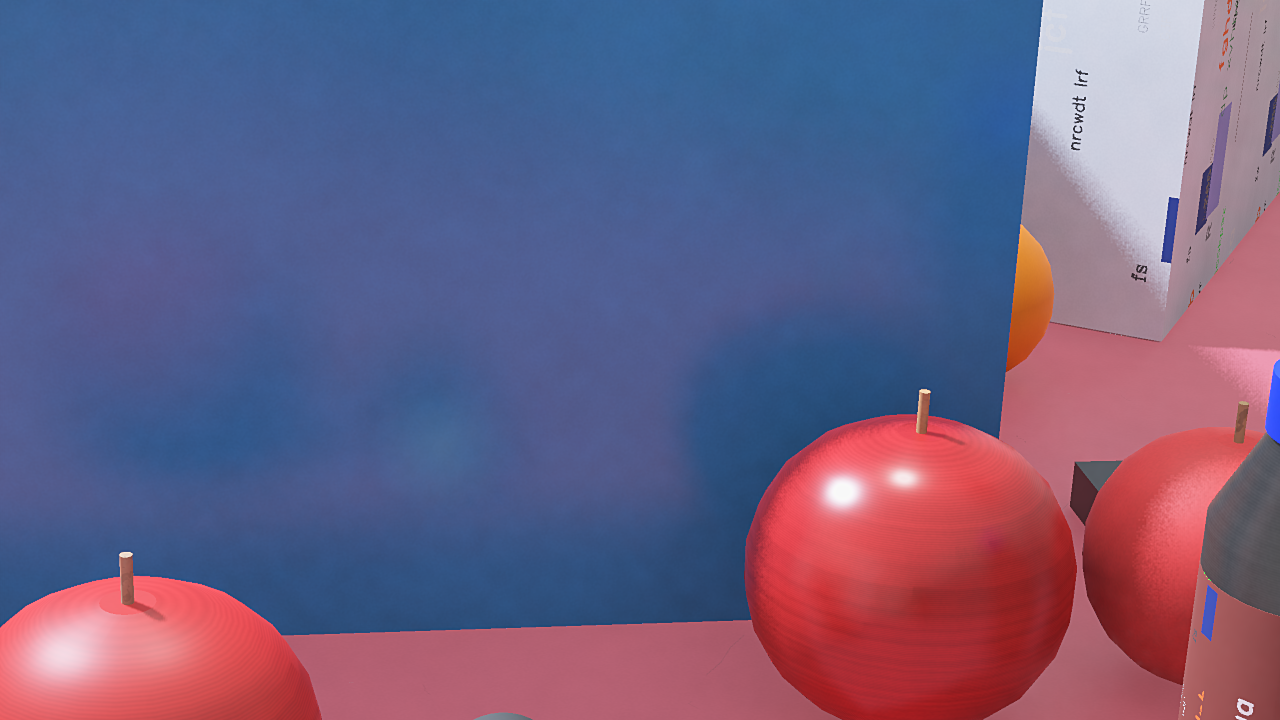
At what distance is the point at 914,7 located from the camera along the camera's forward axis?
1.839ft

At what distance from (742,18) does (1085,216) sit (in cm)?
30.2

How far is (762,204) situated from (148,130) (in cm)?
14.8

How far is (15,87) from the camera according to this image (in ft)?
1.756

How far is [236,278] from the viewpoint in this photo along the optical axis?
0.559 m

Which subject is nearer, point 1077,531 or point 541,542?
point 541,542

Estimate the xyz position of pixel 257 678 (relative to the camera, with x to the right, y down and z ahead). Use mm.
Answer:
(-73, 61, 450)

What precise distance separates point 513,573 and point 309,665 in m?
0.057

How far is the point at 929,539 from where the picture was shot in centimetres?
52.2

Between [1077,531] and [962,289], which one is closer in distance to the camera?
[962,289]

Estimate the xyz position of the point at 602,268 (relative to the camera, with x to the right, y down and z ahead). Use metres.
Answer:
(-0.009, -0.022, 0.572)

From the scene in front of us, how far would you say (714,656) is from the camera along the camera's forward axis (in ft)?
1.945

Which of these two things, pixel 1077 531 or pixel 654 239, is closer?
pixel 654 239

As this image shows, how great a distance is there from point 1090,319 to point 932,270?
0.265 metres

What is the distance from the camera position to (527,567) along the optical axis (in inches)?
23.53

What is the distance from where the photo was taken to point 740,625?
61.0cm

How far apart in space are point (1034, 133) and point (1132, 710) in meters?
0.299

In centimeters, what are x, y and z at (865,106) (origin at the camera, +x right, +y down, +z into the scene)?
(5.5, -6.1, 56.7)

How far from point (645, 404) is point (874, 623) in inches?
3.72

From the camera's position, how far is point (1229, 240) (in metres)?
0.919

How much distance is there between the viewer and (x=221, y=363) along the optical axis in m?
0.566
